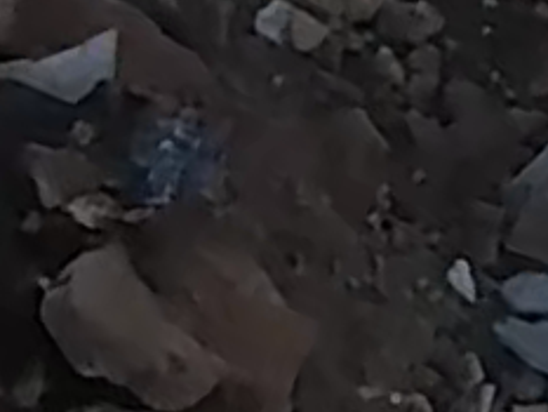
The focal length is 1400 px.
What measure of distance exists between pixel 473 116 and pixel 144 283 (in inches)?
13.43

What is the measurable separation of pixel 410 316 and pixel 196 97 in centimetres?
19.2

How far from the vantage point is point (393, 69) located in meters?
1.00

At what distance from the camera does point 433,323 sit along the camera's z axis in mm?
880

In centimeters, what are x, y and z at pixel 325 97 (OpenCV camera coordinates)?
(3.5, -7.4, 95.3)

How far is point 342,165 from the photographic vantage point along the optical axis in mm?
919

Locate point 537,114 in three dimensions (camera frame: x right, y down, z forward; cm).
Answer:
(19.2, -6.7, 101.9)

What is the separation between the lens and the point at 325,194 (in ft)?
2.94

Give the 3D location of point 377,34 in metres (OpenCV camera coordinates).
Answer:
(0.075, -0.125, 1.017)

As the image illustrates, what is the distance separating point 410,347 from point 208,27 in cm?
26.6

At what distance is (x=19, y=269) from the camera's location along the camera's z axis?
736mm

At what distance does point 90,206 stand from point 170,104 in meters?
0.11

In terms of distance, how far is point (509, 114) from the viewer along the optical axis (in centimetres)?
101.4

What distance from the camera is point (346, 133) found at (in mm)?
936

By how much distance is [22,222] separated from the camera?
75.6cm

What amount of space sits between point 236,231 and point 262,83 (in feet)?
0.46

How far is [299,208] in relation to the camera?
34.55 inches
